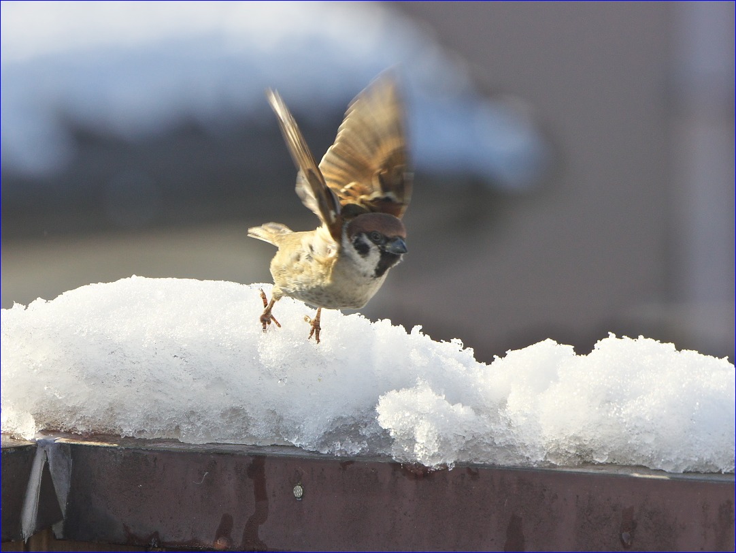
the spot at column 80, row 373 observed depth: 42cm
front-most of the spot at column 99, row 456, the bird: the spot at column 99, row 456
camera depth of the spot at column 37, row 336: 42cm
estimated depth of the spot at column 212, row 423: 41cm
